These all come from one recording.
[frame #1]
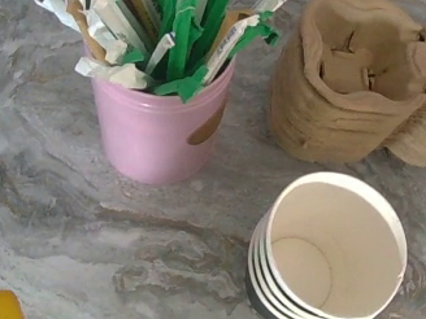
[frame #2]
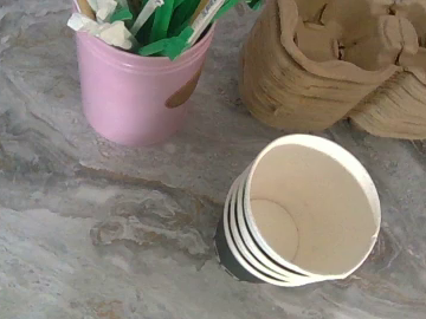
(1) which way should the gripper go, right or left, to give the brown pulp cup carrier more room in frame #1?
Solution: left
